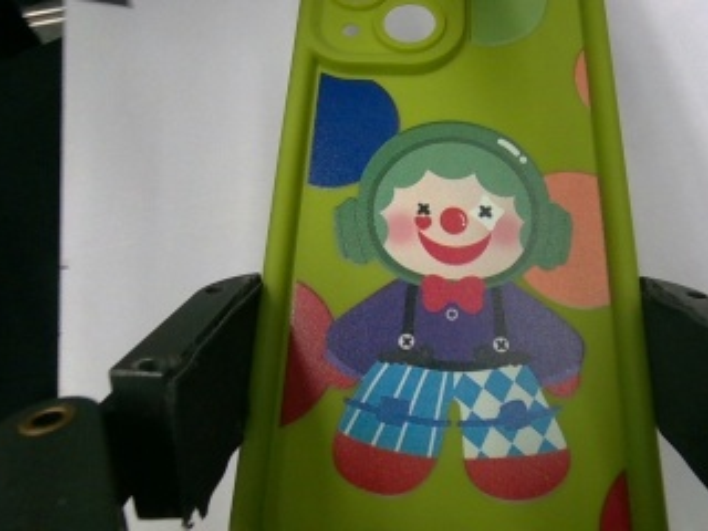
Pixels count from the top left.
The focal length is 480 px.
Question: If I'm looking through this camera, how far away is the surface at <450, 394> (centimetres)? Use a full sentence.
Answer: In camera coordinates, the surface at <450, 394> has a depth of 7.8 cm.

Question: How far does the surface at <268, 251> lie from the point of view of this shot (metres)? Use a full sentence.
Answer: The surface at <268, 251> has a depth from the camera of 0.090 m.

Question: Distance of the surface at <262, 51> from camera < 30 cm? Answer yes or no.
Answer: Yes.

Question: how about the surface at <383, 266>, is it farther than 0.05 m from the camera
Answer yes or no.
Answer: Yes.

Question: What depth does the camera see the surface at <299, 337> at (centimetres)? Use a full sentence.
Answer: Along the camera's viewing axis, the surface at <299, 337> is 8.4 cm out.

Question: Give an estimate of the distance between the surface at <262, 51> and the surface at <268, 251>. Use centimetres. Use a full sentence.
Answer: Measured point to point, the surface at <262, 51> and the surface at <268, 251> are 14.9 cm apart.

